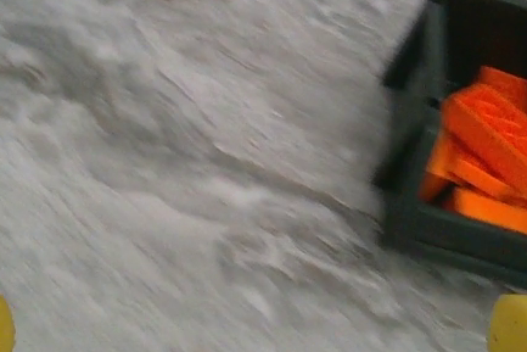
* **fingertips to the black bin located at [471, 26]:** 0.30 meters.
